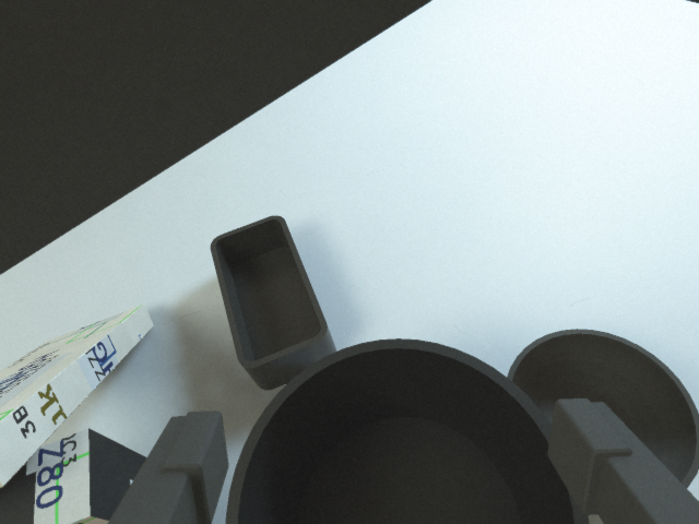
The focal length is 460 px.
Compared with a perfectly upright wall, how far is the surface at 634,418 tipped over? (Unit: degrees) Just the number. 54
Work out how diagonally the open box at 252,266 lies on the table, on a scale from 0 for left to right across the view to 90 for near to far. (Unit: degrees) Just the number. 69
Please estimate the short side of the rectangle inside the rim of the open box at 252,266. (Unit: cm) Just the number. 5.0
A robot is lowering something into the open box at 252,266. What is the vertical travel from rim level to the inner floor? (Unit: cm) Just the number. 3.3
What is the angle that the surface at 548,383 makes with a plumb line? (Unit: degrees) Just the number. 53
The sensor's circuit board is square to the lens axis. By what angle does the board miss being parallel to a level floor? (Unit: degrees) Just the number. 37
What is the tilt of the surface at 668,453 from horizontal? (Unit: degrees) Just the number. 59
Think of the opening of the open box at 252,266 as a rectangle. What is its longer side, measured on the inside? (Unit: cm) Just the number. 10.6
